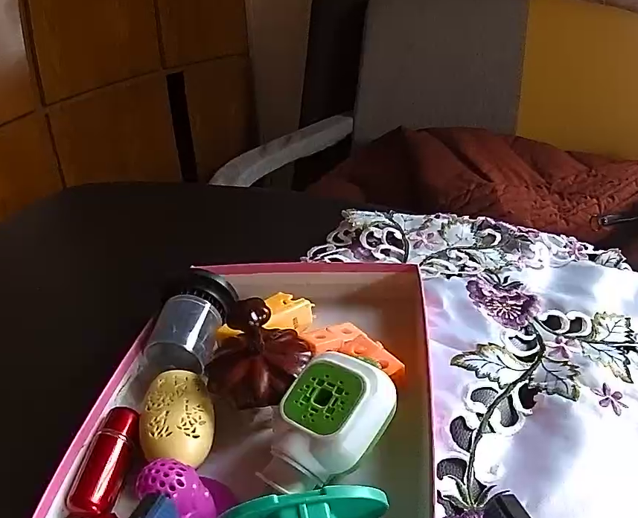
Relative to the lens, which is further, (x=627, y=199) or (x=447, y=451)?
(x=627, y=199)

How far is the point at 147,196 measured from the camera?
67.1 centimetres

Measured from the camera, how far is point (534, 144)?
81.7cm

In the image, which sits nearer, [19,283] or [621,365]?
[621,365]

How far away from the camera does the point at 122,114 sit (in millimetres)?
1078

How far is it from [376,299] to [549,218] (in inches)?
15.06

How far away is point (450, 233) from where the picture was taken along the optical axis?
17.38 inches

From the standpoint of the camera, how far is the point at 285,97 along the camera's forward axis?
1.51 meters

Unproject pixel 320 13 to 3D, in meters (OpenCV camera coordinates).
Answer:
(0.000, -0.688, 1.133)

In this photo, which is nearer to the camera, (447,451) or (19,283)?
(447,451)

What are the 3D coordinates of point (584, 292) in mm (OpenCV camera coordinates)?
(238, 19, 365)

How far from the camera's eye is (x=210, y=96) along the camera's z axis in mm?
1335

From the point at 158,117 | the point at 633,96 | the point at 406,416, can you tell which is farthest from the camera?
the point at 158,117

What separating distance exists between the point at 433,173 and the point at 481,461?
57.8cm

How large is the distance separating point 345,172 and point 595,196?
1.576 feet

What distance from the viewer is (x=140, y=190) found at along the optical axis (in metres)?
0.71

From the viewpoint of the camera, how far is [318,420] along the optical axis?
0.20m

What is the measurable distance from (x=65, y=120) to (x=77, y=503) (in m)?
0.99

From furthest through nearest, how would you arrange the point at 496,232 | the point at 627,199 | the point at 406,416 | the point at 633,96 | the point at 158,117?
1. the point at 158,117
2. the point at 633,96
3. the point at 627,199
4. the point at 496,232
5. the point at 406,416

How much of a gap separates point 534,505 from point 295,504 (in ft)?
0.42

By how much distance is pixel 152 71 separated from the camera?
3.699 ft

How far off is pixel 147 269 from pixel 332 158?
29.13 inches

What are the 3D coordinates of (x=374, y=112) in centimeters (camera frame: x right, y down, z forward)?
(12.7, -35.9, 106.0)
